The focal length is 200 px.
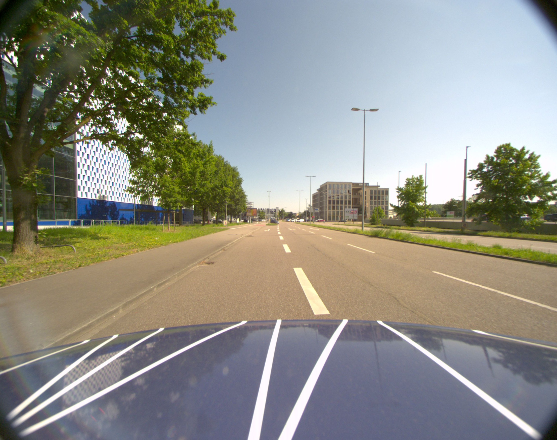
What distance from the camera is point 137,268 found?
642cm

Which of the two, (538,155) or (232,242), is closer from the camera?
(232,242)

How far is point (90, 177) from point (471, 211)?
50606 millimetres

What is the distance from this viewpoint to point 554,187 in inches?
809

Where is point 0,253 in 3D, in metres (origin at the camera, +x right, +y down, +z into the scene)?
(-10.67, 1.18, 7.48)

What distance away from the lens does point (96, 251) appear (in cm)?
883

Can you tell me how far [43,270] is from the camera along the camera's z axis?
5918mm

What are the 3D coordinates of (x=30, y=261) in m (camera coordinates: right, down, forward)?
(-8.42, 1.33, 6.61)

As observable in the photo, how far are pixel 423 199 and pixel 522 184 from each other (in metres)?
16.5

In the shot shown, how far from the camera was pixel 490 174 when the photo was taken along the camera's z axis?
22.9m

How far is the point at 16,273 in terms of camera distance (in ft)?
17.8

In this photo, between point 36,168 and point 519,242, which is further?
point 519,242

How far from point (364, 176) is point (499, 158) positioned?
19319mm

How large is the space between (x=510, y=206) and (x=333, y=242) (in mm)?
24417

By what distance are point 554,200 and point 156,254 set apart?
35.3 meters

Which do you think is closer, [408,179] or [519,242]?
[519,242]

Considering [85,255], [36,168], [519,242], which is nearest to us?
[36,168]

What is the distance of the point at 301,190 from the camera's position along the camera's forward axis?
72707 mm

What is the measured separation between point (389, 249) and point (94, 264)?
12218 mm

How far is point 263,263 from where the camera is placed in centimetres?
756

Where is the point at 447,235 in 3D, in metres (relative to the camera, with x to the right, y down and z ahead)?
(18.52, 1.43, 21.52)

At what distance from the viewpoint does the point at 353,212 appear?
7726 centimetres

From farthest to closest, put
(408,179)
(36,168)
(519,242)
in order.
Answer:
1. (408,179)
2. (519,242)
3. (36,168)
